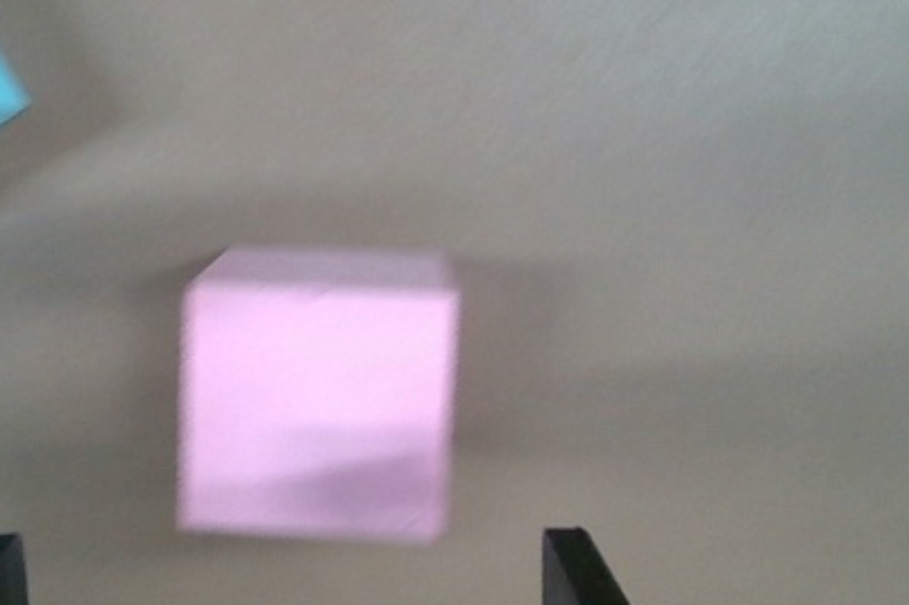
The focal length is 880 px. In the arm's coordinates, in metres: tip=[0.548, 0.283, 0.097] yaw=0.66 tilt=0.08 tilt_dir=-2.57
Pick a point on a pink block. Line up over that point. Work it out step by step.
Pink block: at (318, 350)
Going straight down, the gripper lands at: (312, 457)
Error right in the image ~ 0.002 m
Error up in the image ~ 0.026 m
Image right, in the arm's axes = (cos(yaw), sin(yaw)) = (cos(0.66), sin(0.66)) = (0.790, 0.613)
Image up, in the arm's axes = (-sin(yaw), cos(yaw)) = (-0.613, 0.790)
Move = error right * image right + error up * image up = 0.002 * (0.790, 0.613) + 0.026 * (-0.613, 0.790) = (-0.014, 0.022) m
New position = tip + move = (0.548, 0.283) + (-0.014, 0.022) = (0.534, 0.305) m
Length of the move = sqrt((-0.014)**2 + 0.022**2) = 0.026 m
Lined up before the move (within 0.02 m)? 0.026 >= 0.02, so no
